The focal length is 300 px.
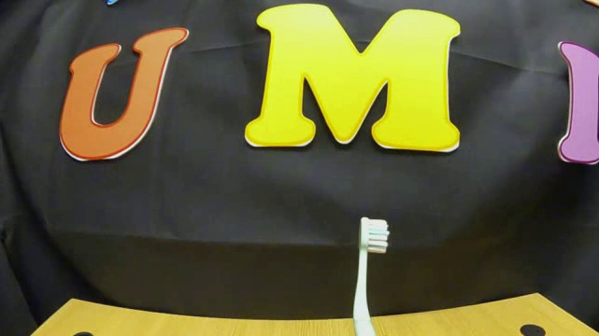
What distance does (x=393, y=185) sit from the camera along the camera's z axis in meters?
0.415

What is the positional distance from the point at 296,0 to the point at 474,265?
61.3 centimetres

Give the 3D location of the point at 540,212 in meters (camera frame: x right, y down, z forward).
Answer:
(0.435, 0.075, 0.402)

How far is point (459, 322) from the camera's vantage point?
0.365m

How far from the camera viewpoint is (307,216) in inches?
16.29

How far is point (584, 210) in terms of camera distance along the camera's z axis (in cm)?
39.4

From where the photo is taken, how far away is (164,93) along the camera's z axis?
17.53 inches

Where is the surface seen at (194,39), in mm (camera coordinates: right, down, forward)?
(-198, -263, 459)

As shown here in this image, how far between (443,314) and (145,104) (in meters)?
0.649

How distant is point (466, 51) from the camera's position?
0.421m

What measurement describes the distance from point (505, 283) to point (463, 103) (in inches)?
15.30

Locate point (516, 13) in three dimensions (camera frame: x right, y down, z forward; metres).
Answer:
(0.415, -0.417, 0.427)

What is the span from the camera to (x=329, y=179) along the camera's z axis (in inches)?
16.51

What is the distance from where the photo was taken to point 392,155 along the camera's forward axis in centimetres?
42.0

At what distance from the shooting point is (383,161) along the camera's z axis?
419 millimetres

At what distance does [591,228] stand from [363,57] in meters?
0.621

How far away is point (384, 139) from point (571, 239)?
47.5 cm

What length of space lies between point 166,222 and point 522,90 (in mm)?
644
